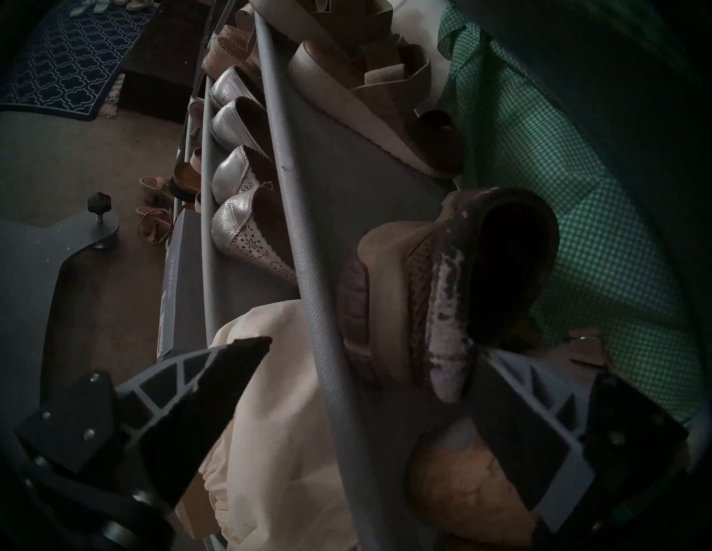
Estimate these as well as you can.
Operator: Report the point-to-point distance between the point at (362, 428) and the cream cloth bag at (277, 423). Use cm.
Robot: 8 cm
Operator: 20 cm — is the cream cloth bag at (277, 423) closer than that to the camera?
Robot: Yep
Operator: Along the viewing direction, how far away is the point at (188, 342)? Use cm.
Robot: 26 cm
Operator: In this picture, how far from the camera is the point at (335, 87)? Use cm.
Robot: 22 cm
Operator: I want to know how far the point at (151, 64) is from the camera. Use cm.
Robot: 79 cm
